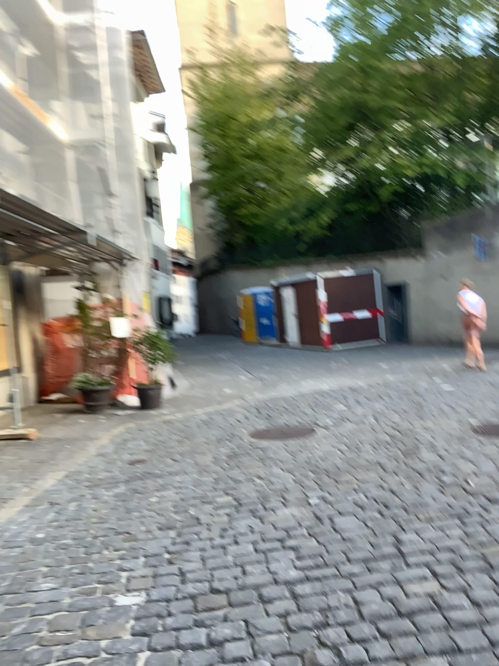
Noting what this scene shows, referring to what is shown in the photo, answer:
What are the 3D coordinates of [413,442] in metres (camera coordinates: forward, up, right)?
(4.82, -1.01, 1.43)

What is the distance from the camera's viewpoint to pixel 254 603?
2502mm

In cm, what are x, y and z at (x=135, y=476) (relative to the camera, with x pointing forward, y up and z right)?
(456, -123, -93)

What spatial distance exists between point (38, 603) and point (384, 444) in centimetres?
308

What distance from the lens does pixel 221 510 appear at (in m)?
3.66

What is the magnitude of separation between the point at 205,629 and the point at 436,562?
3.81 ft

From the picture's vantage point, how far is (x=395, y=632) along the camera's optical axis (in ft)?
7.18

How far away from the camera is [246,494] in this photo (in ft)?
12.8

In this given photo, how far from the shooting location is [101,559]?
121 inches

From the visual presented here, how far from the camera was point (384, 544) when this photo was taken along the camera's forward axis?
9.71 feet

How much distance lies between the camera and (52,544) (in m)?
3.37

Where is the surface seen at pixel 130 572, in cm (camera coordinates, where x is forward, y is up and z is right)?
(290, -128, -62)

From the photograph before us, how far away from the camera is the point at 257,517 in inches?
137

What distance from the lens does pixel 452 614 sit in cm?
227
